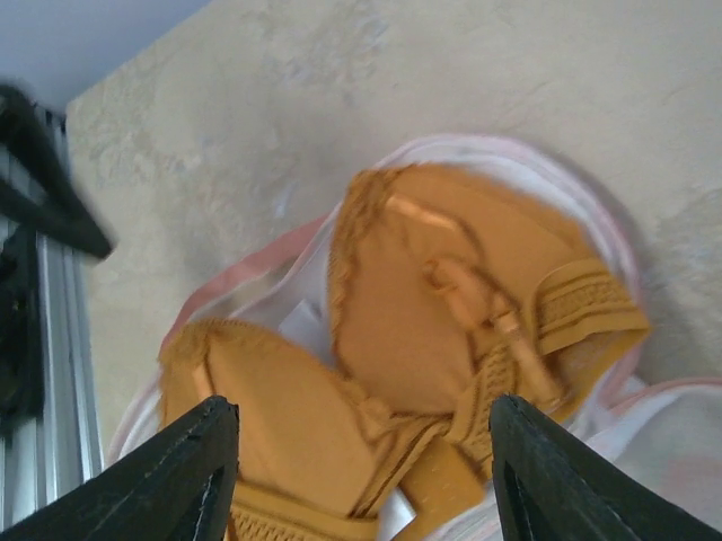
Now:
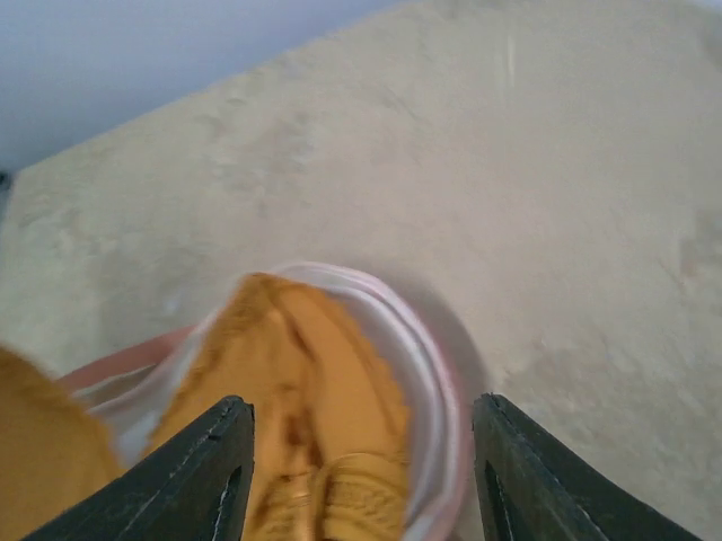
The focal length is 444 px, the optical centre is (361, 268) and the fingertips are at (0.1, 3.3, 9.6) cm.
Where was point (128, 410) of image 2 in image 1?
[278, 304]
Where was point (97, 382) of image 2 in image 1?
[232, 288]
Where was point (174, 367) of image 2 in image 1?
[315, 258]
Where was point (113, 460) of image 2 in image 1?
[279, 350]
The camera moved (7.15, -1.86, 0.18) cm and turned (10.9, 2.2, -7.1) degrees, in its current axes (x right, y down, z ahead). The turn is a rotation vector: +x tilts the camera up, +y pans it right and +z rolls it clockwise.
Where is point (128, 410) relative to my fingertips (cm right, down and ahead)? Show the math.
Same point in image 1: (278, 304)
Lens distortion: small
Corrected for the turn = (278, 304) rotated by (-10.9, -2.2, 7.1) degrees = (248, 380)
Disparity in x = 248 − 128 = 120 px
Pixels from centre = 248 − 361 = -113 px
Depth = (focal length × move right − pixels from centre × move ahead) ÷ disparity = (444 × 7.15 − (-113) × 0.18) ÷ 120 = (3174.6 − (-20.34)) ÷ 120 = 3194.94 ÷ 120 = 26.6 cm
Right of the camera ≈ -14.2 cm
Down from the camera ≈ 8.7 cm
From the fingertips = (right, down, depth) − fingertips = (-14.2, 8.7, 26.6) − (0.1, 3.3, 9.6) = (-14.3, 5.4, 17.0) cm
Between the fingers? no
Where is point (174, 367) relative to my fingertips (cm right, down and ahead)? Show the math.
Same point in image 1: (315, 258)
Lens distortion: small
Corrected for the turn = (315, 258) rotated by (-10.9, -2.2, 7.1) degrees = (293, 336)
Disparity in x = 293 − 174 = 119 px
Pixels from centre = 293 − 361 = -68 px
Depth = (focal length × move right − pixels from centre × move ahead) ÷ disparity = (444 × 7.15 − (-68) × 0.18) ÷ 119 = (3174.6 − (-12.24)) ÷ 119 = 3186.84 ÷ 119 = 26.8 cm
Right of the camera ≈ -11.4 cm
Down from the camera ≈ 6.1 cm
From the fingertips = (right, down, depth) − fingertips = (-11.4, 6.1, 26.8) − (0.1, 3.3, 9.6) = (-11.5, 2.8, 17.2) cm
Between the fingers? no
